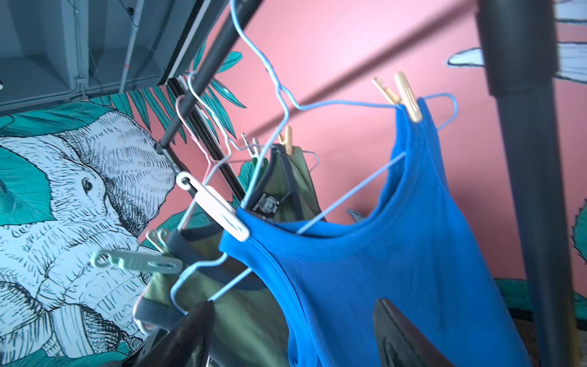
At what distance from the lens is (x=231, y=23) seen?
7.86 inches

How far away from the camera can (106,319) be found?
57.1 centimetres

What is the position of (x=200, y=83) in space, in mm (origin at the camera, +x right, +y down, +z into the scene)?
(-123, -132, 278)

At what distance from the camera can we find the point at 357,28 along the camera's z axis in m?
0.418

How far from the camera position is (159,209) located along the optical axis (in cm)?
69.7

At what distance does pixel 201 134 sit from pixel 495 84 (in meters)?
0.876

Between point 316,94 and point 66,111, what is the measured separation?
699 mm

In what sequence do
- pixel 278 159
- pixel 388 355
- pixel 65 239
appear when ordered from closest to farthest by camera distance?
pixel 388 355 → pixel 278 159 → pixel 65 239

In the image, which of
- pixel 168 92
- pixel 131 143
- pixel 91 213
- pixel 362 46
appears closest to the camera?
pixel 362 46

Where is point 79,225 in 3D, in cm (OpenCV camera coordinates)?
(-57.8, 9.3, 56.1)

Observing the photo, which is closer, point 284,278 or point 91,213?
point 284,278

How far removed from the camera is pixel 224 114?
0.762 m

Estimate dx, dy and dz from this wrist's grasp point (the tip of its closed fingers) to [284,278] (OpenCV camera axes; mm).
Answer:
(-6, 21, 80)

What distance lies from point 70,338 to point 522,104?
891 millimetres

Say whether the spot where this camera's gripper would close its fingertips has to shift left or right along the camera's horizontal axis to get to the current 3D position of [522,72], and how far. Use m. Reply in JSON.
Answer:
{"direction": "right", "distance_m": 0.111}

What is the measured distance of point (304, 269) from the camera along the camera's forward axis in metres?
0.181

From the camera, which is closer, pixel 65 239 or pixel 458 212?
pixel 458 212

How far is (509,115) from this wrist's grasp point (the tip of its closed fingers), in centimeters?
14.5

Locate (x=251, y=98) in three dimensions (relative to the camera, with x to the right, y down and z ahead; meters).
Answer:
(-0.124, -0.269, 0.654)

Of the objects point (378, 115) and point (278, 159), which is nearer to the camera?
point (278, 159)

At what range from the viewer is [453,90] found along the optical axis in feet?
1.250

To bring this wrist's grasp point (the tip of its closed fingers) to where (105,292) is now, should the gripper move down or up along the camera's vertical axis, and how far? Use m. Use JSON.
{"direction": "down", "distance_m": 0.220}

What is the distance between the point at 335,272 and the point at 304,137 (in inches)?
18.80

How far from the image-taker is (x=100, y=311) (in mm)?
566

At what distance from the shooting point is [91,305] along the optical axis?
21.88 inches

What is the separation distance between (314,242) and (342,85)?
41.8cm

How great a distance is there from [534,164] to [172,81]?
0.958 m
